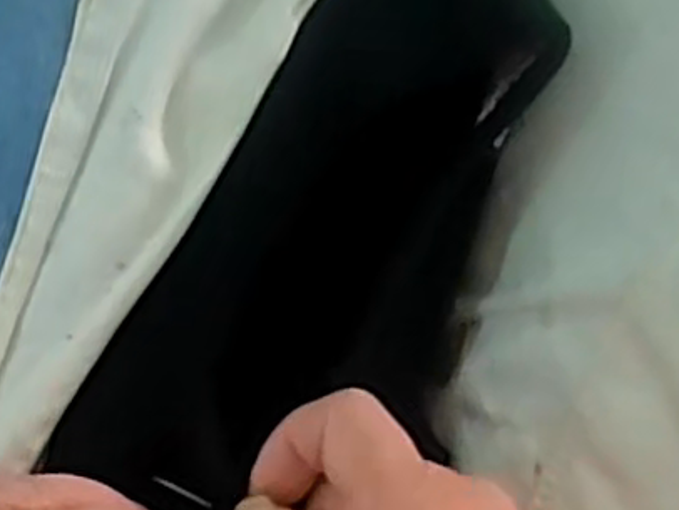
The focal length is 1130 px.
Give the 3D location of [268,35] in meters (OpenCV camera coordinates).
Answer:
(-0.022, -0.066, 0.342)

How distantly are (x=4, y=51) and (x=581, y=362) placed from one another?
0.20 metres

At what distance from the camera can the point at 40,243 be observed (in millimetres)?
332

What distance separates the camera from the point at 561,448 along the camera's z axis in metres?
0.35

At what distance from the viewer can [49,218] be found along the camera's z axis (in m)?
0.33

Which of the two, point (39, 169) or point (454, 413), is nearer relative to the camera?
point (39, 169)

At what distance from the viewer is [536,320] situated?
0.36 metres

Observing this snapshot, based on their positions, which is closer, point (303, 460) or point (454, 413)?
point (303, 460)

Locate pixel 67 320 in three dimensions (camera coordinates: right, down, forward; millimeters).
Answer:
(-81, 19, 329)

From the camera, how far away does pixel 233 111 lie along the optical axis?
336mm

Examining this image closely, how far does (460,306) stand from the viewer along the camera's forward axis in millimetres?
377

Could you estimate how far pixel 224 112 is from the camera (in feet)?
1.10

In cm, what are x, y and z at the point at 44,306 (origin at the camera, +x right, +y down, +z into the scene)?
(-8.8, 1.5, 33.2)

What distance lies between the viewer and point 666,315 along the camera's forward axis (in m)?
0.34

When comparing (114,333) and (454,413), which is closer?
(114,333)

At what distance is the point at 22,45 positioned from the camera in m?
0.33

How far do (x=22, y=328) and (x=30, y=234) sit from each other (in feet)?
0.09

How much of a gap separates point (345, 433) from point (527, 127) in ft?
0.40

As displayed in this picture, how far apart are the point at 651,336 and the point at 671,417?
0.99 inches

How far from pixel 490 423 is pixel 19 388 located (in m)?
0.15
